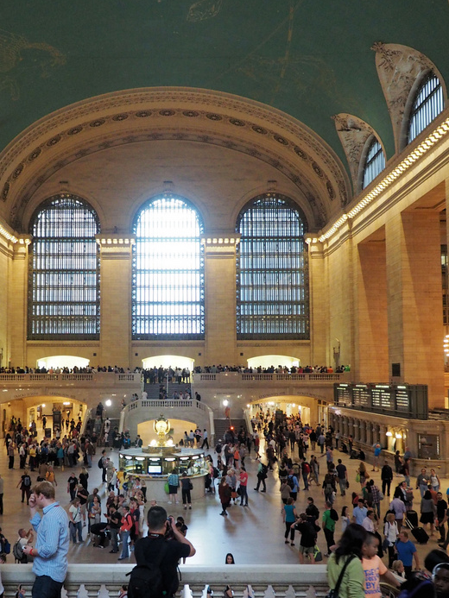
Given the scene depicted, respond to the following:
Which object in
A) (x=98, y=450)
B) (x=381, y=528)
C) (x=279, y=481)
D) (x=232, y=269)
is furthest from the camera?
(x=232, y=269)

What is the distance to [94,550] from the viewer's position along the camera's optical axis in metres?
10.7

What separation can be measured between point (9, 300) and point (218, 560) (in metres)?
29.4

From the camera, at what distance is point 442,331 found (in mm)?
25154

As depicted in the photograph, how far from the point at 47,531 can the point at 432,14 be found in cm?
2162

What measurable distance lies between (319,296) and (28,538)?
3180 cm

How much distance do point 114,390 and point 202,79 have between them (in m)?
16.1

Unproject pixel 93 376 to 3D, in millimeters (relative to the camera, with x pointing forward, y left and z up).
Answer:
(29699, 6538, -3884)

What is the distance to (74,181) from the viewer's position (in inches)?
1462

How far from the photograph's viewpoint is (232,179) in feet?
125

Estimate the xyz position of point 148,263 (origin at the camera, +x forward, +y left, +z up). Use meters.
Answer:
(37.81, 4.74, 2.18)

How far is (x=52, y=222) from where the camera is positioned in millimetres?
37596

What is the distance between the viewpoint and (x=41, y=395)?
29.7 meters

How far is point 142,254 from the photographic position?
37843mm

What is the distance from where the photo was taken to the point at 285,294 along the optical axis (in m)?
38.4

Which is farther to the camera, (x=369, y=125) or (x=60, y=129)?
(x=60, y=129)

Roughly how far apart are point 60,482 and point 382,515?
9.06 m

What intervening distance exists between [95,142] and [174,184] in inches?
211

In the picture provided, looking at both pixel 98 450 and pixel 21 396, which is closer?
pixel 98 450

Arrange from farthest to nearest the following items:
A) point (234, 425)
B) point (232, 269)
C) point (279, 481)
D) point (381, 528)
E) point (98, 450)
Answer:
point (232, 269)
point (234, 425)
point (98, 450)
point (279, 481)
point (381, 528)

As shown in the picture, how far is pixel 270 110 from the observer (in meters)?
32.8

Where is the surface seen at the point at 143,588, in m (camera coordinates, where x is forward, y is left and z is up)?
(3.40, 0.47, -1.68)

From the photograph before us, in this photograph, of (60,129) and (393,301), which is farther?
(60,129)
